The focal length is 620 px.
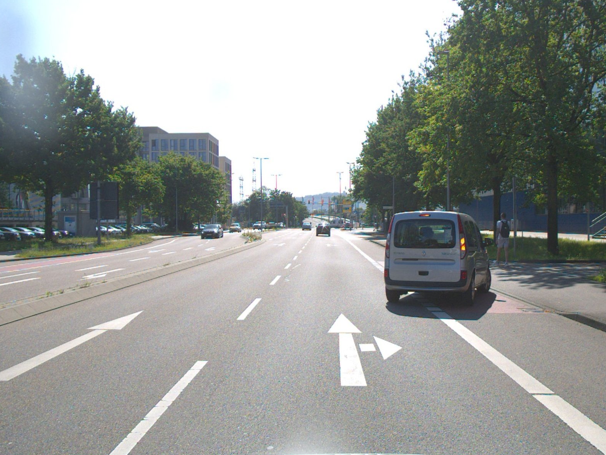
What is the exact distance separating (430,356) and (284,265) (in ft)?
54.1

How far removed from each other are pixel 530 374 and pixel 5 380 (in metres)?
5.23

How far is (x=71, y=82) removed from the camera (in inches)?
1961

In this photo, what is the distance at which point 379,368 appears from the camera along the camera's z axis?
21.7 ft

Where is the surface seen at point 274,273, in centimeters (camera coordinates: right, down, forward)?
(-89, 138, 1969)

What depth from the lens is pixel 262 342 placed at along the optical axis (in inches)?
321

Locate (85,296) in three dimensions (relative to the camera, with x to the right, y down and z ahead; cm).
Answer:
(-430, 130, 1251)

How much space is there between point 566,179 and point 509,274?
62.7 feet

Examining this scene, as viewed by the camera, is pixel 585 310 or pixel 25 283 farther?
pixel 25 283

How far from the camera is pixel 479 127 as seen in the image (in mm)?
31099

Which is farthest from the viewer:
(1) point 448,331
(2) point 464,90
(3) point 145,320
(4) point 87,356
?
(2) point 464,90

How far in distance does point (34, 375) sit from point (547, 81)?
24.9m

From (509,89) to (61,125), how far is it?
31498 mm

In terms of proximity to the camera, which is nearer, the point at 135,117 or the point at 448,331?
the point at 448,331

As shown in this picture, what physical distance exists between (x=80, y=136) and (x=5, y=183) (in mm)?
7977

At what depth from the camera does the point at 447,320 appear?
9970 mm

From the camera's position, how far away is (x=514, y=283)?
52.6ft

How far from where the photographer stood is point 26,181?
161 feet

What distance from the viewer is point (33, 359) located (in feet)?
23.2

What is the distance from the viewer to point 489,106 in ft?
89.2

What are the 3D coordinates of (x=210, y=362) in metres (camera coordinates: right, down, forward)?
(-1.02, 1.43, 6.93)

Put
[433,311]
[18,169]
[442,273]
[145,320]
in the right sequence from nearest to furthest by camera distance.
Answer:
[145,320], [433,311], [442,273], [18,169]

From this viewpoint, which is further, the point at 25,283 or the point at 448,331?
the point at 25,283
